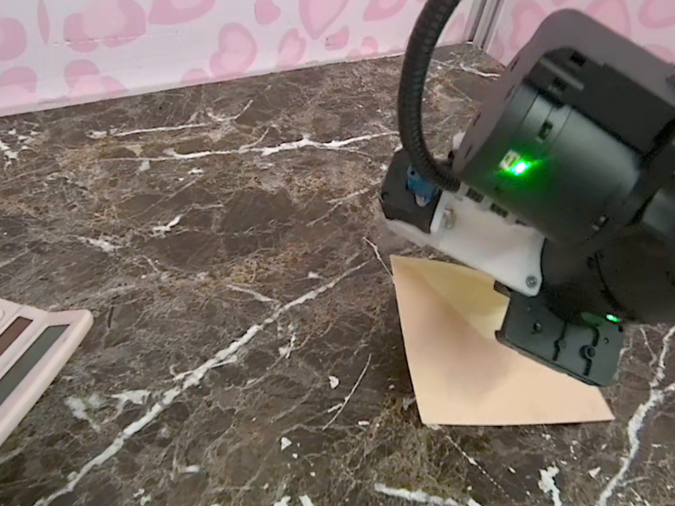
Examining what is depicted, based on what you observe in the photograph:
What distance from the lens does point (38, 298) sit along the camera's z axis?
1.277 ft

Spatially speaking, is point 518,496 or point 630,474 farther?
point 630,474

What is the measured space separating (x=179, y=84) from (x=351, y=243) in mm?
258

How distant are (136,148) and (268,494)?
31.1 cm

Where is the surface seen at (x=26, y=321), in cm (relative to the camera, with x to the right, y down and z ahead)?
(-17.6, 3.5, 34.5)

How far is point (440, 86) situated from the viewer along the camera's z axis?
71.1 centimetres

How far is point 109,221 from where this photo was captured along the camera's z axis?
0.448m

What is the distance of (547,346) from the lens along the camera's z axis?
29.6cm

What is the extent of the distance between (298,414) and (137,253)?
0.545 feet

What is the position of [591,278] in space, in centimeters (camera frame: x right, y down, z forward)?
(11.4, 1.0, 25.2)

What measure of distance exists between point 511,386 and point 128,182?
33.3cm

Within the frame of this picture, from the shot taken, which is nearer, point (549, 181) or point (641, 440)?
point (549, 181)

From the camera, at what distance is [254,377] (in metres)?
0.378

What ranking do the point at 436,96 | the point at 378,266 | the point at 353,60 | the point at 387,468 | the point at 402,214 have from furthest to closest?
the point at 353,60, the point at 436,96, the point at 378,266, the point at 387,468, the point at 402,214

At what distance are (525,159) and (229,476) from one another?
0.235 metres

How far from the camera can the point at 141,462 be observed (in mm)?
329

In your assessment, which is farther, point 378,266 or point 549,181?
point 378,266

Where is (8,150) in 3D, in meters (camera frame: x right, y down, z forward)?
(-0.262, -0.078, 0.480)

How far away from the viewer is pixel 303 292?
43.5 cm

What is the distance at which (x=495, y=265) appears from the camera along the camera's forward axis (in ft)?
0.969

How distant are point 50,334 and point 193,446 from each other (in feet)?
0.319

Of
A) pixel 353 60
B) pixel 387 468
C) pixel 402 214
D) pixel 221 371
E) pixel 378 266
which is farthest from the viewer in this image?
pixel 353 60

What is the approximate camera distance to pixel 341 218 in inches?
19.72
